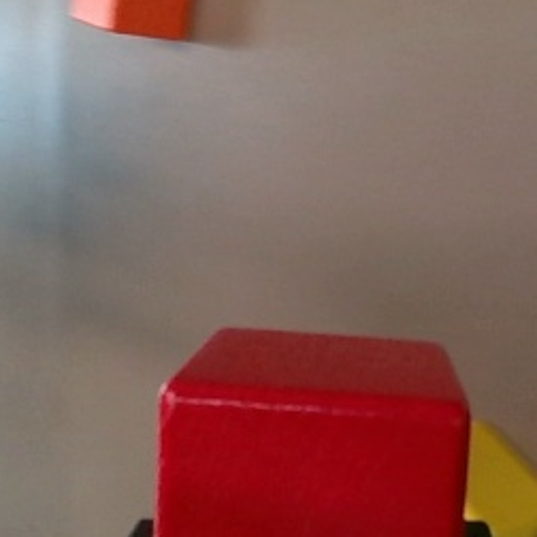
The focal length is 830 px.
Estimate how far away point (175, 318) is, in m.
0.52
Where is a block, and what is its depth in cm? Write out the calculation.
Location: (312, 450)
Endpoints: (158, 497), (460, 516)
Span in pixels = √((460 − 158)² + (516 − 497)²) = 303 px
Physical span ≈ 4.9 cm
Depth = focal length × physical span ÷ span in pixels = 830 × 4.9 ÷ 303 = 13.4 cm
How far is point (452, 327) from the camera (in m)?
0.36
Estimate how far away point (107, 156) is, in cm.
57.2
